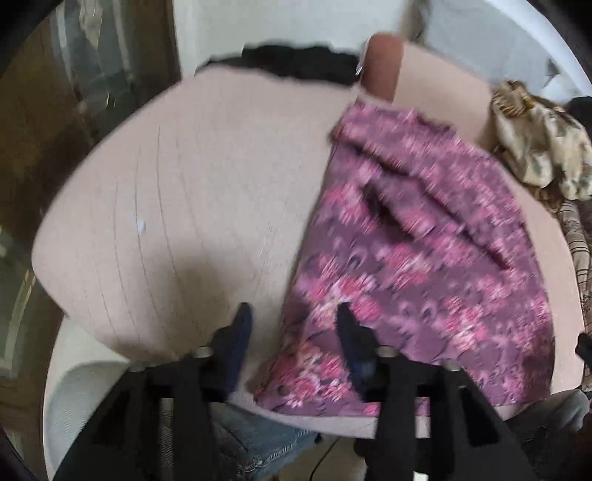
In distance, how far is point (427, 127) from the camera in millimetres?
383

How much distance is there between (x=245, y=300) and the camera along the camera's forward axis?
0.187 m

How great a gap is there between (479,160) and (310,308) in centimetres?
49.9

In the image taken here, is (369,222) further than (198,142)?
No

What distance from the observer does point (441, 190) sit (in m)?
0.284

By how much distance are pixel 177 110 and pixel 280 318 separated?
458 millimetres

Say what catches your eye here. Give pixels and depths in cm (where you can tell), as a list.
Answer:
- pink quilted cushion (191, 207): 23.4 cm
- crumpled beige patterned cloth (539, 149)
- black cloth (288, 63): 44.9 cm

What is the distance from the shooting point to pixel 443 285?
0.191 metres

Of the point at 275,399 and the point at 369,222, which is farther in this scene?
the point at 369,222

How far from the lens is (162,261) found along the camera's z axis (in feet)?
0.647

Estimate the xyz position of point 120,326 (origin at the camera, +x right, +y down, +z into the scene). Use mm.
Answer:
(-164, 73, 160)

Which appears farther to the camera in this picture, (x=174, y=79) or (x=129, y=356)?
(x=174, y=79)

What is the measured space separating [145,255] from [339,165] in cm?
24.5

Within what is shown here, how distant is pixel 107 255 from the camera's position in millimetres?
194

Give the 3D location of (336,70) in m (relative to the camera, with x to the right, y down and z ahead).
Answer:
(0.110, -0.464, 0.448)

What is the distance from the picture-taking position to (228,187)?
253 mm

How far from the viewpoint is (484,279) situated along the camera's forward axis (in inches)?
8.03

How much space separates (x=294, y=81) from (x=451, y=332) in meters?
0.609
